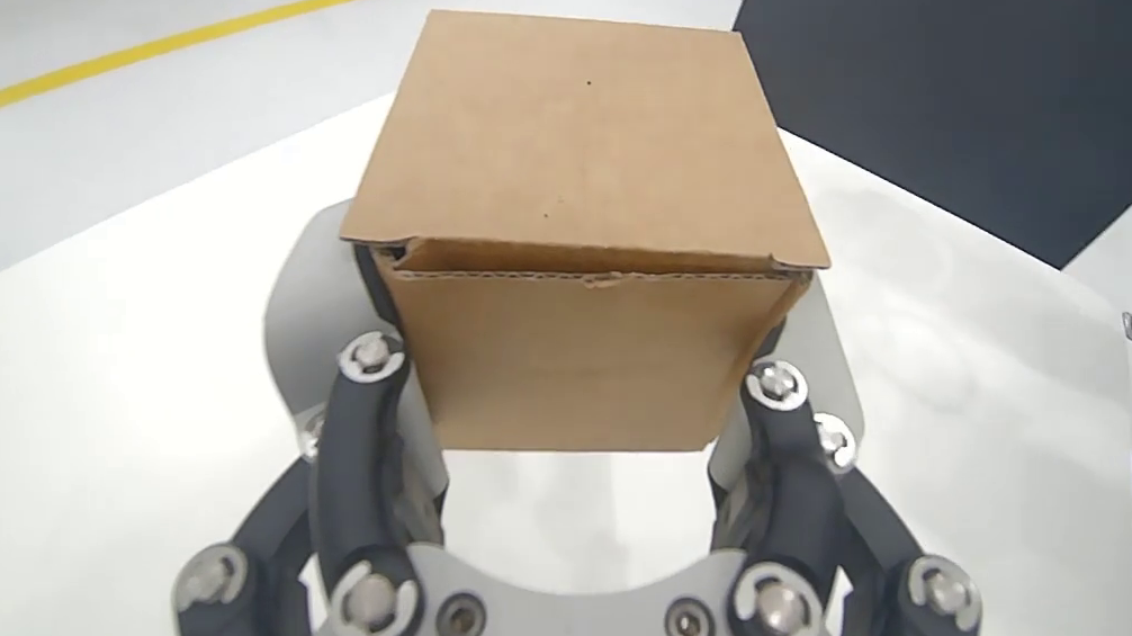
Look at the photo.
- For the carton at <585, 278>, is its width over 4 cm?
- yep
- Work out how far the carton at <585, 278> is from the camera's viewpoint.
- Approximately 9.2 cm.
